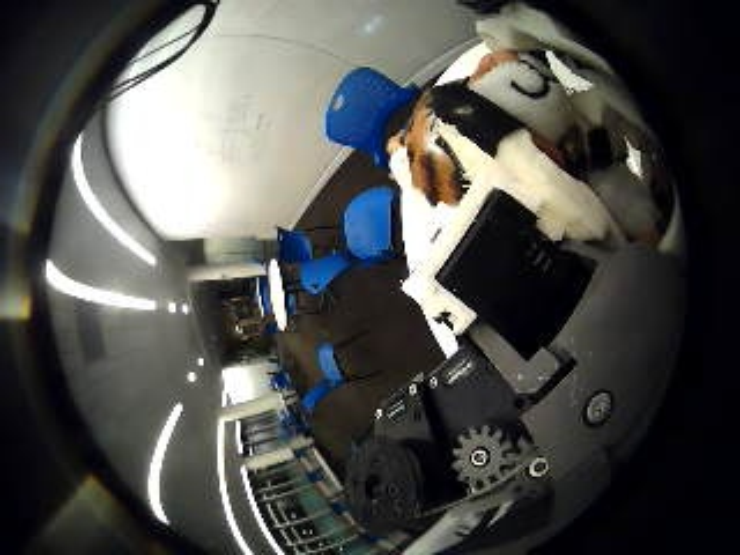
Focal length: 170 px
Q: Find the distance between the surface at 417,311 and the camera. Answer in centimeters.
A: ~142.3 cm
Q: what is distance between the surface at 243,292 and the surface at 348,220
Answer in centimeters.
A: ~807.7 cm
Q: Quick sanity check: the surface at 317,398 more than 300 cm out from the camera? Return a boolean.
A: false
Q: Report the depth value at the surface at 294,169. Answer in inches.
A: ~80.8 in
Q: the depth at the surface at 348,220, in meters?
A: ~1.235 m
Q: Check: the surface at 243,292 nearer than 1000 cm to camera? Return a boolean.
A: true
